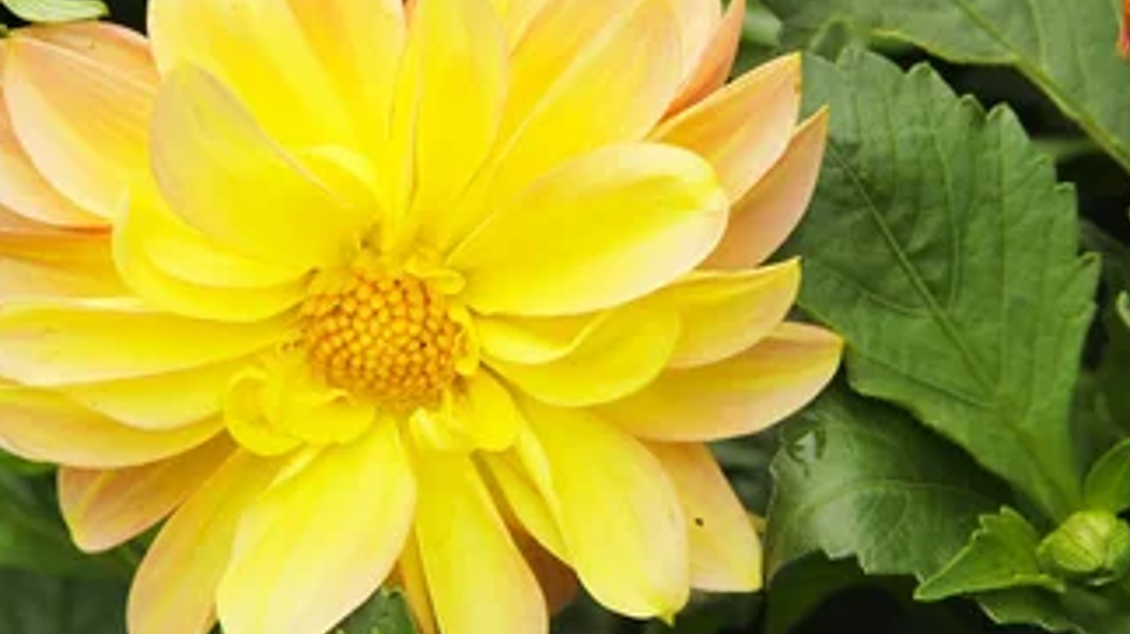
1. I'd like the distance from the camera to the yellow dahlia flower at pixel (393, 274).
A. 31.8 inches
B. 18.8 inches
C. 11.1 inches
B
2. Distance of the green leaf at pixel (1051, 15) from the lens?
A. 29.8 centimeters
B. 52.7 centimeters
B
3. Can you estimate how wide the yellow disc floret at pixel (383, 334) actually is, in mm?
20 millimeters
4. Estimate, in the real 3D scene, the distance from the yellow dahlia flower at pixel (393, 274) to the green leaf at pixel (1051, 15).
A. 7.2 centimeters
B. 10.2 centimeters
B
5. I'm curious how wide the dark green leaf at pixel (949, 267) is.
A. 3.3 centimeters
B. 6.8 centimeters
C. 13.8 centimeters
A
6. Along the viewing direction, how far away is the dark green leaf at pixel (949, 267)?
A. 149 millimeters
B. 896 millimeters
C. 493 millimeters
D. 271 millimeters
C
